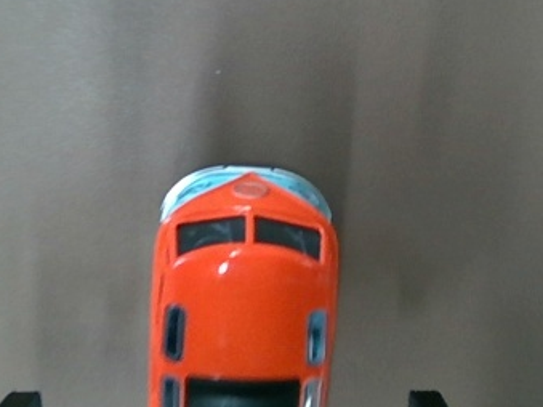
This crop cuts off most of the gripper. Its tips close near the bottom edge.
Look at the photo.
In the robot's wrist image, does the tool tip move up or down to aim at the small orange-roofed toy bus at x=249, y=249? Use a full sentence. To be aimed dead at the small orange-roofed toy bus at x=249, y=249, I should move in my camera view up.
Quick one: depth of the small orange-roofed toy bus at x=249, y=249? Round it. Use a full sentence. The distance between the camera and the small orange-roofed toy bus at x=249, y=249 comes out to 15 cm.
